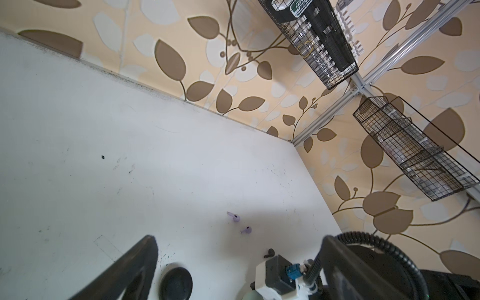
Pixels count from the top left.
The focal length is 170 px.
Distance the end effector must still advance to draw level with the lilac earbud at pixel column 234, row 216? ~229 mm.
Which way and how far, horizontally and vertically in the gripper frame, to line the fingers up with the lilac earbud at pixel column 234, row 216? 10 mm to the left / 223 mm down.
